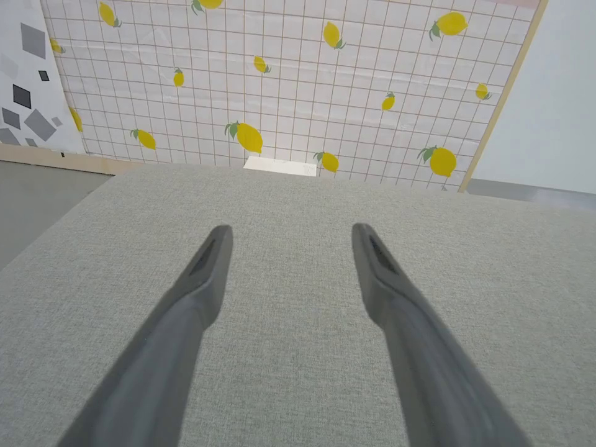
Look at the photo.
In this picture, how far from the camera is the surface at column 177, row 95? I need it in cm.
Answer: 86.4 cm
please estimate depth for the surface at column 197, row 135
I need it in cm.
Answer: 93.7 cm
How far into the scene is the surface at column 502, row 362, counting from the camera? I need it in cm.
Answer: 23.2 cm
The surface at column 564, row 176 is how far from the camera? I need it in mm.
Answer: 1122 mm
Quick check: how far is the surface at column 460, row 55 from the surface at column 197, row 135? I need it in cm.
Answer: 76.5 cm
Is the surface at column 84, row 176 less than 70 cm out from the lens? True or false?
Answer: false
